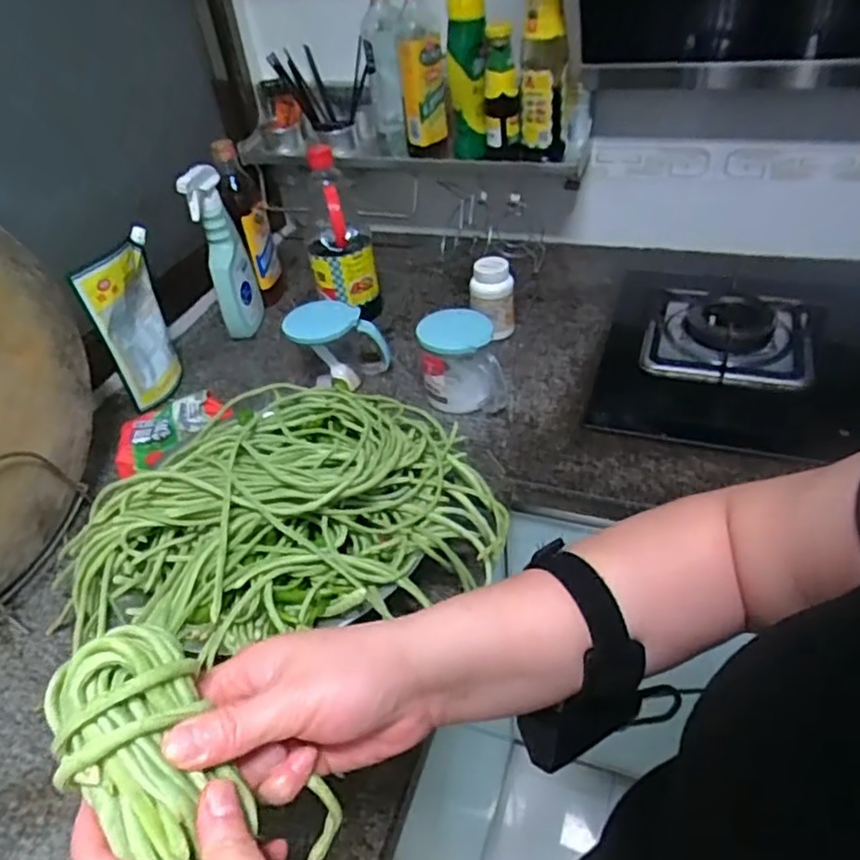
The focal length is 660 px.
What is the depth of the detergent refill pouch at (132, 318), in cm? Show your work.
Endpoints: (105, 256), (175, 390)
Actual span ≈ 20.6 cm
Apparent span = √((175 - 105)² + (390 - 256)²) = 151 px
Distance from the camera = focal length × actual span / apparent span = 660 × 20.6 / 151 = 90.0 cm
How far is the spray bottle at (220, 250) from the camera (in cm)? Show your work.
Endpoints: (192, 166), (252, 336)
Actual span ≈ 27.0 cm
Apparent span = √((252 - 192)² + (336 - 166)²) = 180 px
Distance from the camera = focal length × actual span / apparent span = 660 × 27.0 / 180 = 99.0 cm
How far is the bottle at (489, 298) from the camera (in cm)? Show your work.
Endpoints: (492, 255), (494, 341)
Actual span ≈ 12.2 cm
Apparent span = √((494 - 492)² + (341 - 255)²) = 86 px
Distance from the camera = focal length × actual span / apparent span = 660 × 12.2 / 86 = 93.6 cm
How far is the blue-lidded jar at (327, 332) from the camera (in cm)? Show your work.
Endpoints: (283, 318), (391, 362)
Actual span ≈ 16.0 cm
Apparent span = √((391 - 283)² + (362 - 318)²) = 117 px
Distance from the camera = focal length × actual span / apparent span = 660 × 16.0 / 117 = 90.3 cm
